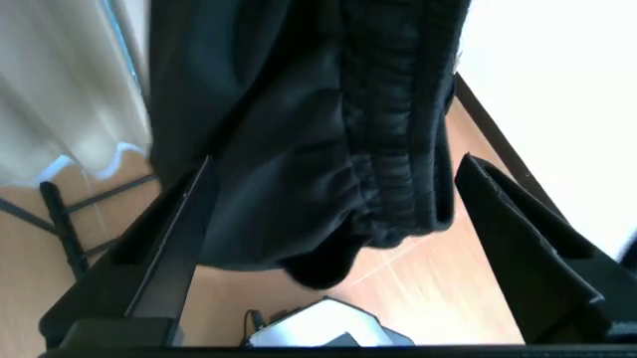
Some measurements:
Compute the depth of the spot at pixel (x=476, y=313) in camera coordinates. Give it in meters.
About 1.2 m.
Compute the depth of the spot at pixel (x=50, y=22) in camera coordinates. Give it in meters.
About 0.7 m.
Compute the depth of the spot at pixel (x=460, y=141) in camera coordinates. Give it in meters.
About 1.6 m.
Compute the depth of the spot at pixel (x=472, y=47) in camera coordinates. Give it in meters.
About 1.5 m.
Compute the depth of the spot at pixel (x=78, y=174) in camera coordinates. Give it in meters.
About 1.1 m.
